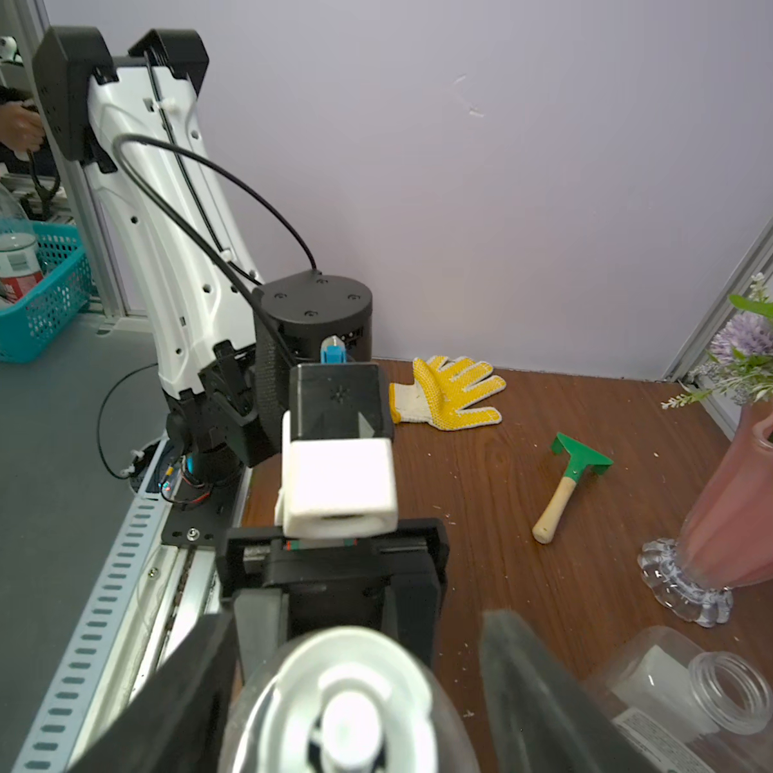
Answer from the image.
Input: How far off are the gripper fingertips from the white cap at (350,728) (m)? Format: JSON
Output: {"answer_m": 0.026}
